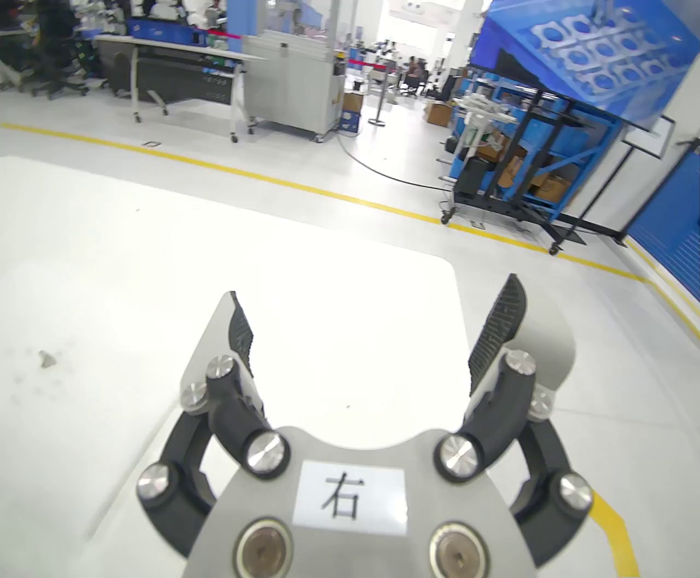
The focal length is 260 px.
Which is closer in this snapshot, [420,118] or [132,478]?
[132,478]

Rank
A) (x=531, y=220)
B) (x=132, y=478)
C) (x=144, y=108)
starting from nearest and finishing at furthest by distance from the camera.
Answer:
(x=132, y=478), (x=531, y=220), (x=144, y=108)

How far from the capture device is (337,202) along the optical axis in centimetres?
200.6

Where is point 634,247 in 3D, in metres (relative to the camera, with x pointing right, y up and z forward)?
(2.577, 0.228, 2.340)

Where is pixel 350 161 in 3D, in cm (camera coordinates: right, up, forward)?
(-8.4, 114.3, 268.1)

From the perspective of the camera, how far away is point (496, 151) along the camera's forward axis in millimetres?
2475

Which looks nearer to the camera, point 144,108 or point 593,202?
point 593,202

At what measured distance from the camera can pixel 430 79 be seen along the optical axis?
5638 millimetres

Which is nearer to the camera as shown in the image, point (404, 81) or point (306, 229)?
point (306, 229)

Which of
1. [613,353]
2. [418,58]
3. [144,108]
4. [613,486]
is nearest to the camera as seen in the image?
[613,486]

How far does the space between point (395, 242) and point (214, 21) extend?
16.489 feet

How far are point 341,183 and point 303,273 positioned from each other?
6.670ft

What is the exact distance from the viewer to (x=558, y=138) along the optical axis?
200.8 cm

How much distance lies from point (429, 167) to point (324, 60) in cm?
152.9

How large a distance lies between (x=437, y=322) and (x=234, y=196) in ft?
6.090

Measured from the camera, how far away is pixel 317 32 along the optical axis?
245.7 centimetres

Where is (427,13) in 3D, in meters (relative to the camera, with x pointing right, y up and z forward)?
(1.314, 5.062, 4.880)

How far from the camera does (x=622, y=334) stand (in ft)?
4.765

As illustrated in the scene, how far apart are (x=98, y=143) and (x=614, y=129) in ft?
13.716

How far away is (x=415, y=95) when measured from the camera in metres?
5.679

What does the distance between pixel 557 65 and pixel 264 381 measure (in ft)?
7.097

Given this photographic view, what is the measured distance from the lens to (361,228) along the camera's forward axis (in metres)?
1.816

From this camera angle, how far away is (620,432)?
1.001 metres
